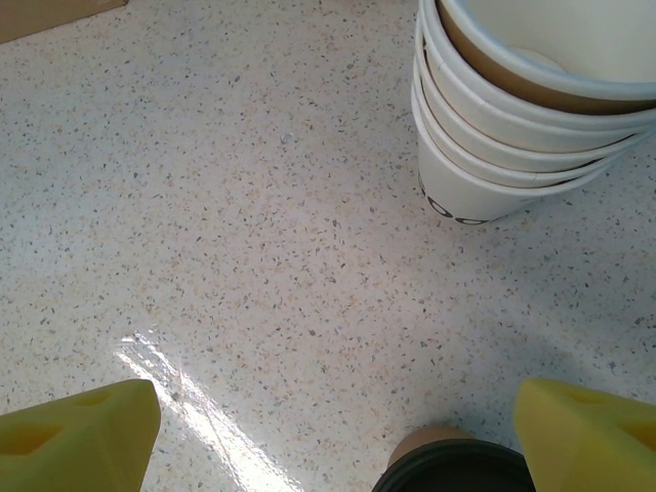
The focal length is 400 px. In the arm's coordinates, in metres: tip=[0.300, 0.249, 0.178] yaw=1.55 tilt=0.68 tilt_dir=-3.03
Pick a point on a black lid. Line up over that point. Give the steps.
Black lid: pixel (454, 465)
Spot straight below the gripper: (362, 358)
Gap right in the picture ≈ 0.038 m
Gap up in the picture ≈ -0.034 m
Picture right, in the arm's axes = (cos(yaw), sin(yaw)) = (cos(1.55), sin(1.55)) = (0.021, 1.000)
Picture up, in the arm's axes = (-sin(yaw), cos(yaw)) = (-1.000, 0.021)
Move = gap right · picture right + gap up · picture up = 0.038 · (0.021, 1.000) + (-0.034) · (-1.000, 0.021) = (0.035, 0.037) m
New position = tip + move = (0.300, 0.249) + (0.035, 0.037) = (0.335, 0.286) m
Length of the move = √(0.035² + 0.037²) = 0.051 m
Lined up already (within 0.02 m)? 0.051 ≥ 0.02, so no
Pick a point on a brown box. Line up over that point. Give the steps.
Brown box: pixel (24, 17)
Spot straight below the gripper: (362, 358)
Gap right in the picture ≈ -0.260 m
Gap up in the picture ≈ 0.263 m
Picture right, in the arm's axes = (cos(yaw), sin(yaw)) = (cos(1.55), sin(1.55)) = (0.021, 1.000)
Picture up, in the arm's axes = (-sin(yaw), cos(yaw)) = (-1.000, 0.021)
Move = gap right · picture right + gap up · picture up = -0.260 · (0.021, 1.000) + 0.263 · (-1.000, 0.021) = (-0.268, -0.254) m
New position = tip + move = (0.300, 0.249) + (-0.268, -0.254) = (0.032, -0.005) m
Length of the move = √((-0.268)² + (-0.254)²) = 0.369 m
Lined up already (within 0.02 m)? 0.369 ≥ 0.02, so no
